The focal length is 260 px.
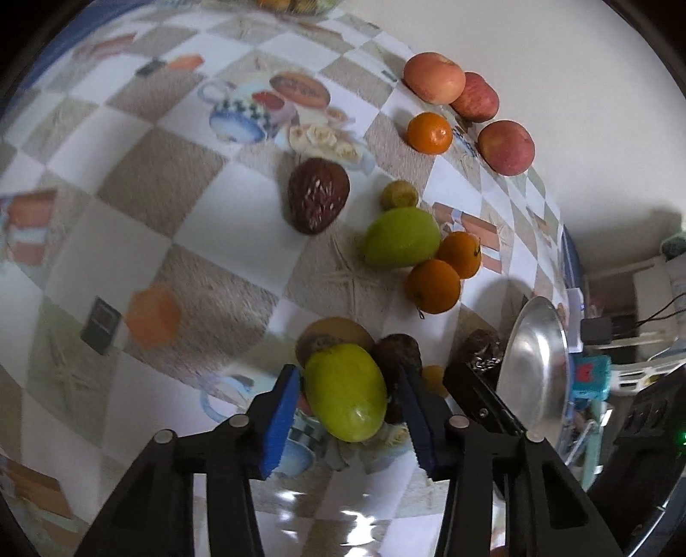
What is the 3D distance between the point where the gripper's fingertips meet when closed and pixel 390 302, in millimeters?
61

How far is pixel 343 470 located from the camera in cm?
14.0

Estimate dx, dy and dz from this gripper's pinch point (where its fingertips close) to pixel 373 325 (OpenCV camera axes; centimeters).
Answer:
(1.7, -2.0, 3.3)

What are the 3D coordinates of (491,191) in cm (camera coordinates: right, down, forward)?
(16.6, -12.7, 25.3)

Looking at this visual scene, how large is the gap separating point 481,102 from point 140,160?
1.224ft

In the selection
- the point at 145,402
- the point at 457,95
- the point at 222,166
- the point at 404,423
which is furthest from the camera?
the point at 457,95

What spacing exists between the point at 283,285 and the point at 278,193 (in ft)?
0.186

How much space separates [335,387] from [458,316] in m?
0.136

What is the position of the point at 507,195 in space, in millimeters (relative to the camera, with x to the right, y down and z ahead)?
(213, -141, 282)

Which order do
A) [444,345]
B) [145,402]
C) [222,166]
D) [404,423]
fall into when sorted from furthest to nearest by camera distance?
[444,345], [404,423], [222,166], [145,402]

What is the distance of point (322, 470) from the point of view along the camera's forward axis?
134mm

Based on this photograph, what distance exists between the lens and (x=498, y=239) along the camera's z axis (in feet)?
0.790

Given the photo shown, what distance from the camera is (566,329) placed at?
32.3 cm

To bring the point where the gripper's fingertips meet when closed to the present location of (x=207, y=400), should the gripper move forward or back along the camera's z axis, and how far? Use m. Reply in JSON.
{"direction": "back", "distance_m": 0.019}

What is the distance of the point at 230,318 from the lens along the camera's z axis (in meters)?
0.124

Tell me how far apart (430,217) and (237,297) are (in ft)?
0.398

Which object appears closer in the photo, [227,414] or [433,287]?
[227,414]

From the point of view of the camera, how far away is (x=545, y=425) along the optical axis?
26.2cm

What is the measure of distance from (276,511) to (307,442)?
0.053 metres

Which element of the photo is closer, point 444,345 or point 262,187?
point 262,187

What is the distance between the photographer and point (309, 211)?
0.130 m

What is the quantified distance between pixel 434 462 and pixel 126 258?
0.160 m

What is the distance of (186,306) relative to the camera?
0.373ft

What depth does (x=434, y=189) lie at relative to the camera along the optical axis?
0.677ft

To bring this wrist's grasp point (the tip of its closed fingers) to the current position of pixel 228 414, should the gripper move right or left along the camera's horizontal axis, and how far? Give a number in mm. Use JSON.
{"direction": "left", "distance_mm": 60}

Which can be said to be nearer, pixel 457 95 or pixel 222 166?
pixel 222 166

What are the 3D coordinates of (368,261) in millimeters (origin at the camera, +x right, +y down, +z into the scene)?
(12, -23, 152)
